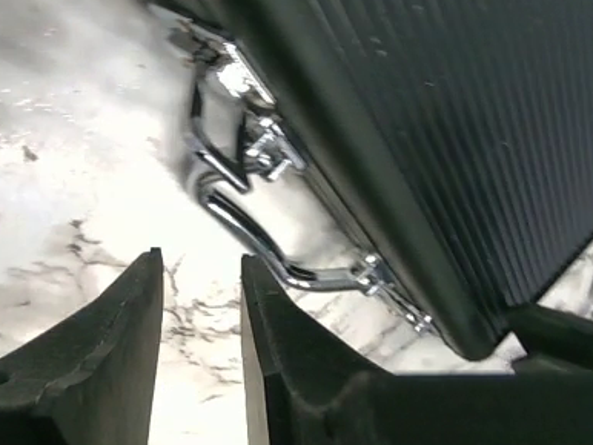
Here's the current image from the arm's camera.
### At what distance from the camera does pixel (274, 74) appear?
0.146 metres

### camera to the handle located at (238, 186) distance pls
0.215 metres

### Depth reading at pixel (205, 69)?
0.158 metres

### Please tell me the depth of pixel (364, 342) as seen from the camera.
0.382 metres

